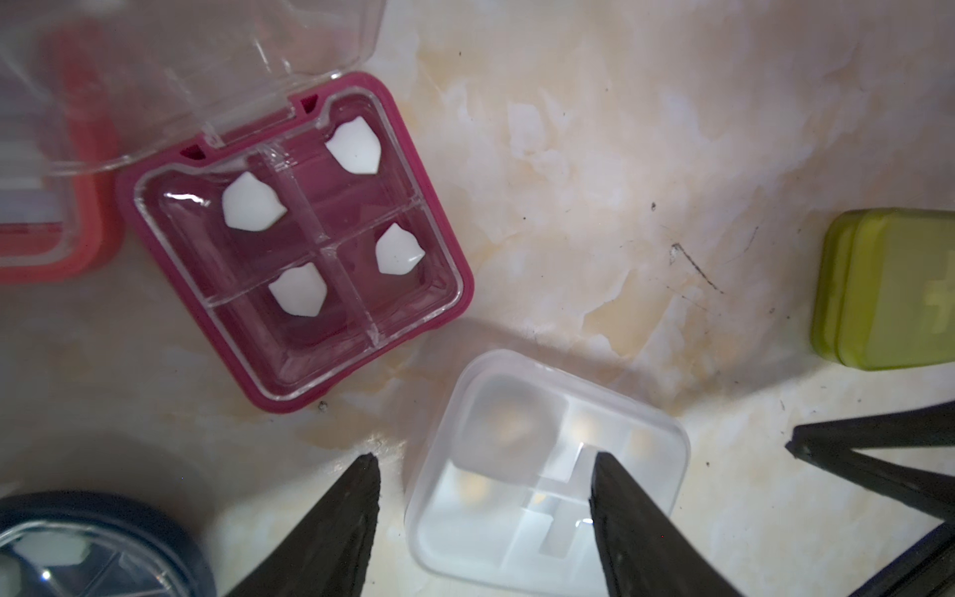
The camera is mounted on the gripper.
- If you stuck a marker halfway between the maroon pillbox near (299, 243) and the frosted white pillbox near (543, 465), which side of the marker would the frosted white pillbox near (543, 465) be on, left or right?
(a) right
(b) left
- (a) right
- Should a hand pushing the maroon pillbox near (299, 243) toward the gripper rest on its right side, camera's view?
(a) yes
(b) no
- (b) no
- In a coordinate system for this image where y increases upward, would the maroon pillbox near (299, 243) get a higher y value than the frosted white pillbox near (543, 465)?
(a) yes
(b) no
- (a) yes
